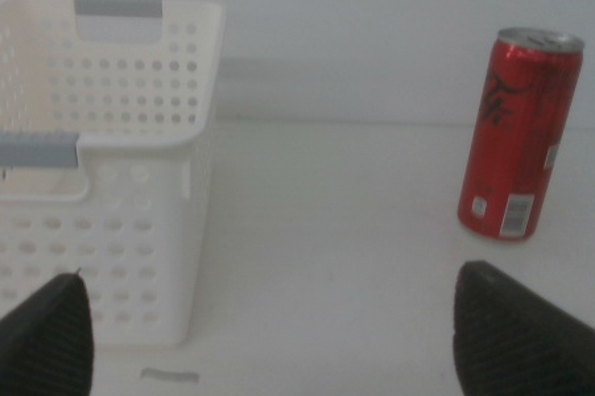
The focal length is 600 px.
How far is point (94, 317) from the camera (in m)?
0.332
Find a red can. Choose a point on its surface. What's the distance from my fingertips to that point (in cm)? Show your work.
Where the fingertips would meet: pixel (278, 305), depth ≈ 11.9 cm
Red can: pixel (536, 54), depth ≈ 36.8 cm
Forward = object depth − fingertip depth = 36.8 − 11.9 = 24.9 cm
Right of the fingertips ≈ 16.6 cm
Down from the fingertips ≈ -9.4 cm
Total distance = √(forward² + right² + down²) = √(24.9² + 16.6² + (-9.4)²) = 31.4 cm
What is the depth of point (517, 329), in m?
0.094
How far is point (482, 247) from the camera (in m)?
0.440
